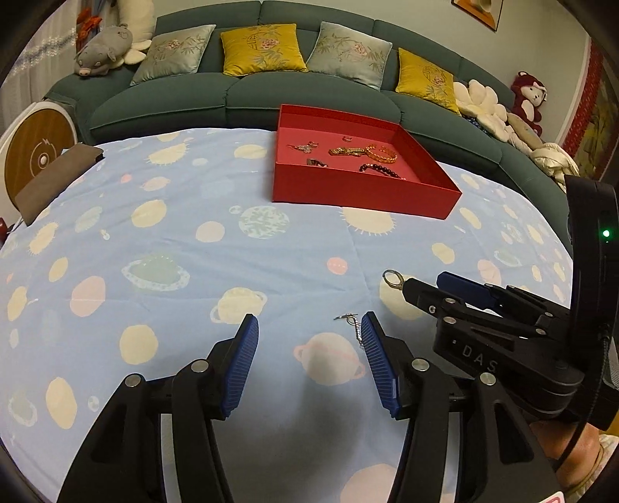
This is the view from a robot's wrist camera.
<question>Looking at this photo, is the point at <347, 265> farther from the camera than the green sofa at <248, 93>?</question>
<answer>No</answer>
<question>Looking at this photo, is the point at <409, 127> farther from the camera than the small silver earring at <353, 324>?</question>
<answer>Yes</answer>
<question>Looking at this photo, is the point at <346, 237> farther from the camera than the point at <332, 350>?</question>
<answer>Yes</answer>
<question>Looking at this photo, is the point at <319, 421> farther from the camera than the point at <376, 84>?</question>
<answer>No</answer>
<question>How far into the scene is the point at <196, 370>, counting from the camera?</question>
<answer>7.2 centimetres</answer>
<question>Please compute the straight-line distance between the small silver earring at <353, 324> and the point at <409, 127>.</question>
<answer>96.7 centimetres</answer>
